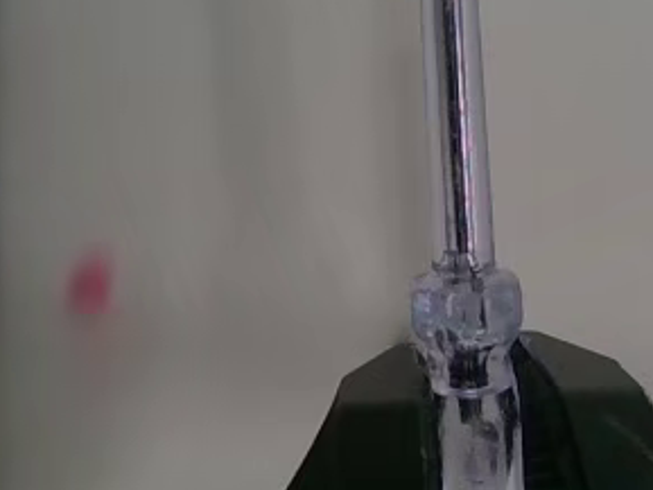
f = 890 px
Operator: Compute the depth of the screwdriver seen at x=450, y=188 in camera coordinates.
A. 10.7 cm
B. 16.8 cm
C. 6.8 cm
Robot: A. 10.7 cm
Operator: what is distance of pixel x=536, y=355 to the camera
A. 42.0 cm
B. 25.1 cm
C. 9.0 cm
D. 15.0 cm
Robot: C. 9.0 cm
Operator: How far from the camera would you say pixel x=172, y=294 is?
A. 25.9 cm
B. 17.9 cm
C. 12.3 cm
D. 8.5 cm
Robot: C. 12.3 cm
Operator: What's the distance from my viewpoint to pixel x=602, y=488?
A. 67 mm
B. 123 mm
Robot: A. 67 mm
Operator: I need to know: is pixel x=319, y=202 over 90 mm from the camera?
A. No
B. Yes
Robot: B. Yes
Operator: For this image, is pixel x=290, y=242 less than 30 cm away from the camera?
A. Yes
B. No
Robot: A. Yes
